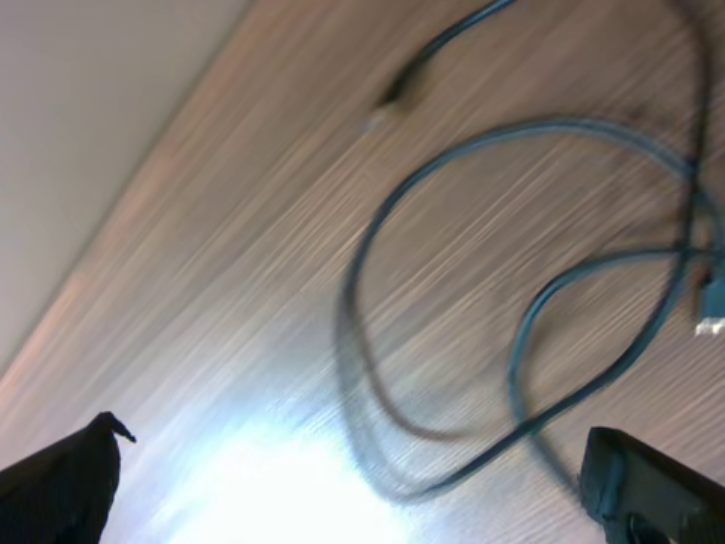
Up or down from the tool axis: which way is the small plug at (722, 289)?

Down

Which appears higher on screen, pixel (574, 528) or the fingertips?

The fingertips

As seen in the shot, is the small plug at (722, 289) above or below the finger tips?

Above

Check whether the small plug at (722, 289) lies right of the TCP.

Yep

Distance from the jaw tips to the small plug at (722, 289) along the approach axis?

5.1 inches

